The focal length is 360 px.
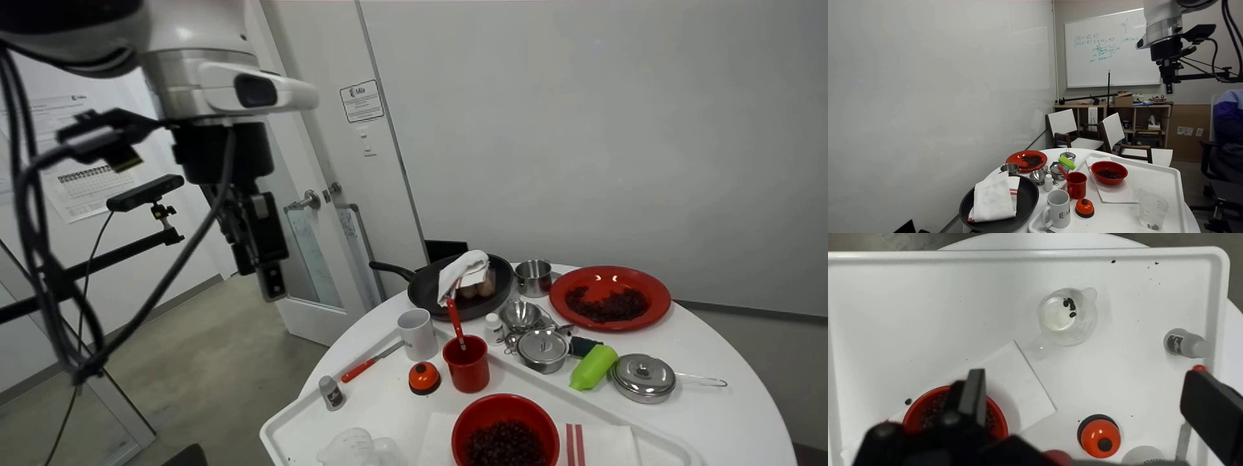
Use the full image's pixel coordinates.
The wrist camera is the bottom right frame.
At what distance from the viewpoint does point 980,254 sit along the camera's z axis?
55.6cm

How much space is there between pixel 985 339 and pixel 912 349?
0.124 metres

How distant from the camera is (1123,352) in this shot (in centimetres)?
62.6

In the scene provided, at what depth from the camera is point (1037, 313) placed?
603 mm

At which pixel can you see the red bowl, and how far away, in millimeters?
(914, 414), 569 millimeters

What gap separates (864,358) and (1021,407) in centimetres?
27.6

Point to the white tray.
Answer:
(905, 313)

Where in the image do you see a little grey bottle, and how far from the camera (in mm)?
(1184,343), 576 mm

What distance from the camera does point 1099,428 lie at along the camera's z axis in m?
0.617

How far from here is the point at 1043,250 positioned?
22.15 inches

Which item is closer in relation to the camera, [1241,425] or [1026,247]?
[1241,425]

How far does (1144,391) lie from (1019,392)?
0.217 m

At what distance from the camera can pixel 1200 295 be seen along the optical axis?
24.24 inches

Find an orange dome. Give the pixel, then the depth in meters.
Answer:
(1098, 433), 0.615 meters

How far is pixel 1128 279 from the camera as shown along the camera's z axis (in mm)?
604

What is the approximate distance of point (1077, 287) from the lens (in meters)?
0.600

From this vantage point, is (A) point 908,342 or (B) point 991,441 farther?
(A) point 908,342

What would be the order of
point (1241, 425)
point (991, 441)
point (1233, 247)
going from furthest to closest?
point (1233, 247) → point (1241, 425) → point (991, 441)

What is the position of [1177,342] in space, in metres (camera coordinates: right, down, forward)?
(0.225, -0.011, 0.591)

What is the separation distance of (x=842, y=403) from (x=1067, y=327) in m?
0.399

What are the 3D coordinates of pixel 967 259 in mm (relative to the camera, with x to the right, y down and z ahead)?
(-109, -143, 564)
